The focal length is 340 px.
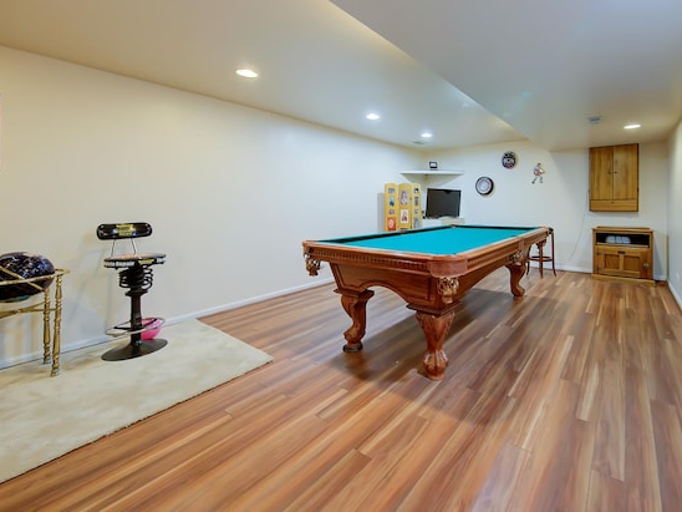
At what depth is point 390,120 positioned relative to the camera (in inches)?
187

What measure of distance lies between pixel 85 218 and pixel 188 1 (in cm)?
208

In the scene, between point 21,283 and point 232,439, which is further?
point 21,283

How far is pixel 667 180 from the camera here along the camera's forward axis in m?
4.88

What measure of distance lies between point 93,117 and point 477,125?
469 centimetres

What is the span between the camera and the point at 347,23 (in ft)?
7.43

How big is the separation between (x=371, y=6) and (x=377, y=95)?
2.06 meters

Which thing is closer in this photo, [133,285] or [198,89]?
[133,285]

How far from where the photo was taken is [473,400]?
205 centimetres

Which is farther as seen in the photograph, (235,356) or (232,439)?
(235,356)

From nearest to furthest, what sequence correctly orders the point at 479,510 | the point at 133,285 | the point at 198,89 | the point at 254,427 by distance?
the point at 479,510, the point at 254,427, the point at 133,285, the point at 198,89

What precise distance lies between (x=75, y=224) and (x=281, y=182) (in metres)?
2.29

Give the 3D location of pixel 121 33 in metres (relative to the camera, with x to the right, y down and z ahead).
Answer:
(-1.54, -1.57, 2.46)

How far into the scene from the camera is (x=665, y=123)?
4.00 metres

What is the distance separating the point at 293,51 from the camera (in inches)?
106

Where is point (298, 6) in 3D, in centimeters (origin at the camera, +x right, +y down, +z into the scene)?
(-26, -153, 209)

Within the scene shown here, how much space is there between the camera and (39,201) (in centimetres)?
289

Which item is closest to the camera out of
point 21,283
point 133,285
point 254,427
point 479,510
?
point 479,510

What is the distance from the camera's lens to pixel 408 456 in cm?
161

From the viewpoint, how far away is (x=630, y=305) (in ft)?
12.5

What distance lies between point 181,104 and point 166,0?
1.71m

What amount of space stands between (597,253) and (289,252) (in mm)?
4840

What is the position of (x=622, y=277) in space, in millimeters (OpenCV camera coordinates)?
(4351, 327, 5035)
